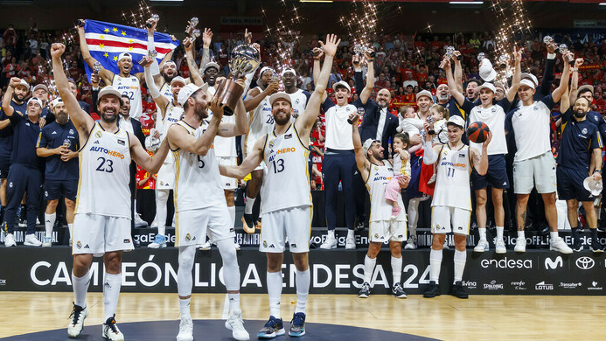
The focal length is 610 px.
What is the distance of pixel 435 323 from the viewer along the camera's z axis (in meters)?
7.30

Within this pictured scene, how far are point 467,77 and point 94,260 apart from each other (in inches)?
672

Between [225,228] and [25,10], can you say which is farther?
[25,10]

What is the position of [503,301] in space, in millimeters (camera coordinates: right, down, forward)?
(3028, 1978, 9187)

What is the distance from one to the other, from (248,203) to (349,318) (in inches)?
111

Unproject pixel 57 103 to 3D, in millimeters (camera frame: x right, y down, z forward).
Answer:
(-3818, -1039, 9351)

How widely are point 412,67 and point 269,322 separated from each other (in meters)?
17.8

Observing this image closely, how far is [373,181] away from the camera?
9177 millimetres

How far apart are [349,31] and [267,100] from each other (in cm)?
1726

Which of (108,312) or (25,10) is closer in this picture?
(108,312)

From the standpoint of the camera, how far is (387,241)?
30.2ft

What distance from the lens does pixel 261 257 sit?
30.9 ft

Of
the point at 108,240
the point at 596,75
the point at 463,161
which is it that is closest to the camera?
the point at 108,240

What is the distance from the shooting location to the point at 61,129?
9.36m

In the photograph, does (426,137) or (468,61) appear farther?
(468,61)

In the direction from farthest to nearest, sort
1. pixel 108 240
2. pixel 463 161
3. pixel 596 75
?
pixel 596 75, pixel 463 161, pixel 108 240

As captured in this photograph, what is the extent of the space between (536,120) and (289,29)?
1686 cm

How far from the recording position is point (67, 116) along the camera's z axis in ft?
30.8

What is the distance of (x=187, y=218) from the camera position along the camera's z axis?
19.6ft

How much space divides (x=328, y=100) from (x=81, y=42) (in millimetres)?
4050

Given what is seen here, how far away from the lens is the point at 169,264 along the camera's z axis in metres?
9.38

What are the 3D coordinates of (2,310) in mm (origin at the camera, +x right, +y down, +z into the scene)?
(-3920, 1829, 7787)

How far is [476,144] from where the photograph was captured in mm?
9256
